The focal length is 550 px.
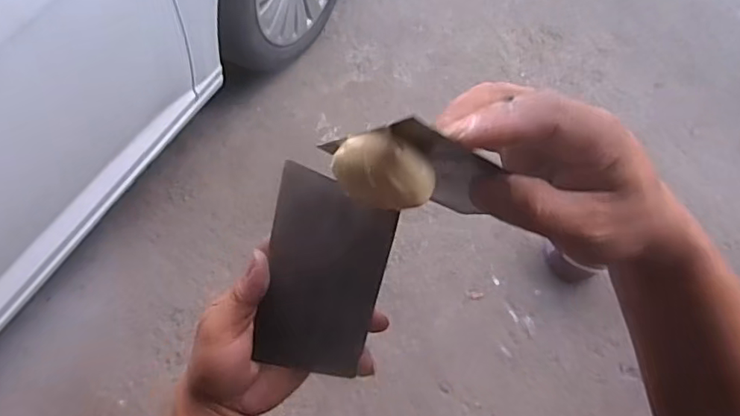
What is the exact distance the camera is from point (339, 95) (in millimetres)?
1757

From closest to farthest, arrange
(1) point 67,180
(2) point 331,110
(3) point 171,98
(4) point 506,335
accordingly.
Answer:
(1) point 67,180 < (3) point 171,98 < (4) point 506,335 < (2) point 331,110

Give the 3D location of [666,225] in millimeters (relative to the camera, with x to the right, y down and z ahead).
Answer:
(144, 9, 270)

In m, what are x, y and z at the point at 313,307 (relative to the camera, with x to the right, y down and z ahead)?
(-0.036, 0.064, 0.356)

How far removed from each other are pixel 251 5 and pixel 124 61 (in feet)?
1.391

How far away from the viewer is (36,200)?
1148 millimetres

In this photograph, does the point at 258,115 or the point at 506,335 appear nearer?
the point at 506,335

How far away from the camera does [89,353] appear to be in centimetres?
148.2

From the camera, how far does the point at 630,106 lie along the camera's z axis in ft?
5.812

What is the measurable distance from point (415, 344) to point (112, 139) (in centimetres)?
87.4

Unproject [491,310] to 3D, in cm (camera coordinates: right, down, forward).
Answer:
(32.7, 27.5, 148.5)

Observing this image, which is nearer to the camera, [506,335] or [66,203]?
[66,203]

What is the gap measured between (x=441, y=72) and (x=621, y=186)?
62.68 inches

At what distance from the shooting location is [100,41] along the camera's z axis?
1.054 m

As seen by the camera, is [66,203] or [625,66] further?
[625,66]

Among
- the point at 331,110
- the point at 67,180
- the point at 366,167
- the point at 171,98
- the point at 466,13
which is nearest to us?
the point at 366,167

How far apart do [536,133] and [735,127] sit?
75.07 inches

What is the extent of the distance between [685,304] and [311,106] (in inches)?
59.93

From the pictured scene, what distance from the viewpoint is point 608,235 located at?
25.7 cm

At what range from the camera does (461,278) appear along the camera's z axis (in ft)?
4.932

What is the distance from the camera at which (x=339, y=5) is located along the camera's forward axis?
1902 mm

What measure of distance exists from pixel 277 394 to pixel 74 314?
1.289 metres

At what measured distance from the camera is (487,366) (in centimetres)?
143.7
